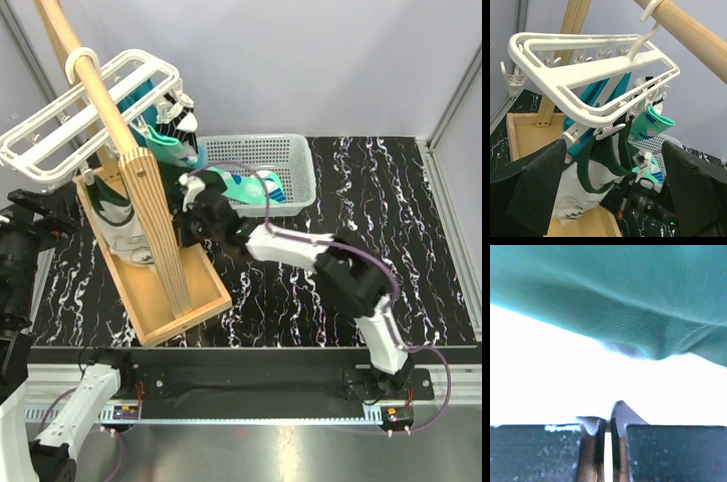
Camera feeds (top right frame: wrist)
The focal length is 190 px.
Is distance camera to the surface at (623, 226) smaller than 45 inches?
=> yes
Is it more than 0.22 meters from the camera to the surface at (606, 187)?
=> yes
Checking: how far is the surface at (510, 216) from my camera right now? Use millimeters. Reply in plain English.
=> In this image, the depth of the surface at (510, 216) is roughly 72 millimeters.
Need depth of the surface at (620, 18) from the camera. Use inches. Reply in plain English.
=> The camera sees the surface at (620, 18) at a depth of 24.9 inches.
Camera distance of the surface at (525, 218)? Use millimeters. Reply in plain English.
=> The depth of the surface at (525, 218) is 84 millimeters.
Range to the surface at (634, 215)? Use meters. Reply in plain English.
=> The surface at (634, 215) has a depth from the camera of 0.638 meters.
